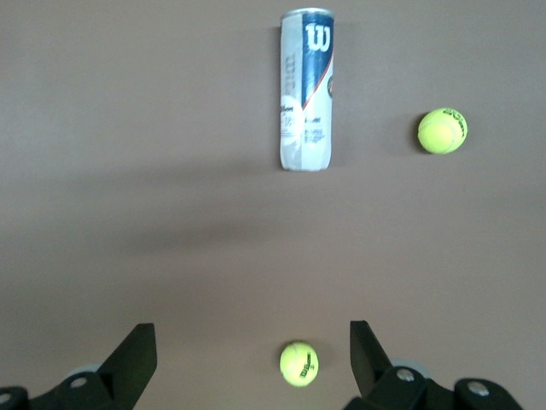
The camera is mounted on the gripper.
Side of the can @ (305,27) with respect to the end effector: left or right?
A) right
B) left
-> A)
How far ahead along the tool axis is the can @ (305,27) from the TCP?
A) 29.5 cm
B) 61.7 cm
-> A)
